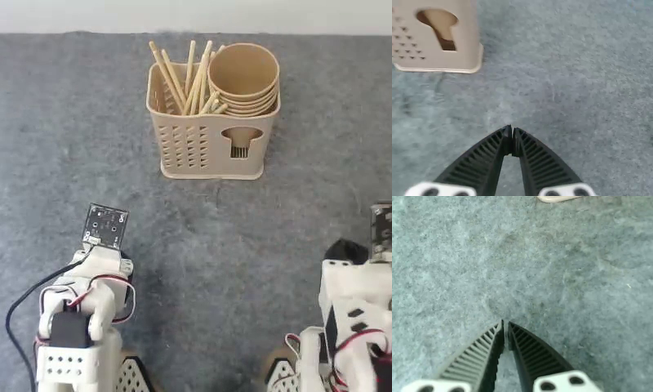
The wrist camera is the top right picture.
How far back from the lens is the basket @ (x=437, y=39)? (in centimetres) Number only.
25.1
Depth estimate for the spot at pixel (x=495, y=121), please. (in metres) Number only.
0.287
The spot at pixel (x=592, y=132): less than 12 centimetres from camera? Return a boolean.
False
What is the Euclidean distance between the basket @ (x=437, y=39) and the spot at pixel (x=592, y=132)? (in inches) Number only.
10.4
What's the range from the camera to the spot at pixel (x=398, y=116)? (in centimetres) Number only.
28.4
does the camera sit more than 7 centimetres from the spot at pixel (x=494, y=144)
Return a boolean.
True
